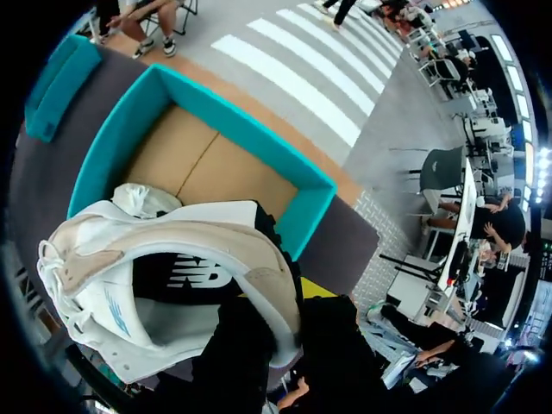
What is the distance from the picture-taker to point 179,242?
0.071 m

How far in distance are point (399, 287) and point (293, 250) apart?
79.74 inches

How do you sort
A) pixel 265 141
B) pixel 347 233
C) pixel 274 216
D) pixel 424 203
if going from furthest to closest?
pixel 424 203 → pixel 347 233 → pixel 274 216 → pixel 265 141

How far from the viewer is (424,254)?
2.032 meters

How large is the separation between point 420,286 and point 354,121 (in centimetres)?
176.7

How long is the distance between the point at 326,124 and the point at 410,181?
49.27 inches

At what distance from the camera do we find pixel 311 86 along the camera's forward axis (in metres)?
1.206

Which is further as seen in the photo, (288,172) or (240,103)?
(240,103)

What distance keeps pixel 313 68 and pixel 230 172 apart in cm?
147.6

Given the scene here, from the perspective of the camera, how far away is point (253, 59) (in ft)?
3.348

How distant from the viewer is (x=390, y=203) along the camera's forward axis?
161.0 cm

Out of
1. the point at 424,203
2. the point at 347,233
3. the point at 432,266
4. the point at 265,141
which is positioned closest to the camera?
the point at 265,141

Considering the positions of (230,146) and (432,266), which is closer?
(230,146)

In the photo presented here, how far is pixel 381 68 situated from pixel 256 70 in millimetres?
1620

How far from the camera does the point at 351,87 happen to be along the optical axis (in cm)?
134.0

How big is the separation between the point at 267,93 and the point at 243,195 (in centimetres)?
110.5

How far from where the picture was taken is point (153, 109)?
0.237 m

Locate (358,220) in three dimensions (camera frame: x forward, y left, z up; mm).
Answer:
(476, -193, -22)

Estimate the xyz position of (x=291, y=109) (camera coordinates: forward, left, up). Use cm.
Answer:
(117.0, -2.0, 74.1)

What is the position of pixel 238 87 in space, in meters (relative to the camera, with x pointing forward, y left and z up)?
(1.022, 0.349, 0.874)

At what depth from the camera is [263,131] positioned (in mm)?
229

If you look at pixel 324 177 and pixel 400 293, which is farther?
pixel 400 293

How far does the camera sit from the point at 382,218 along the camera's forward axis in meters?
1.577
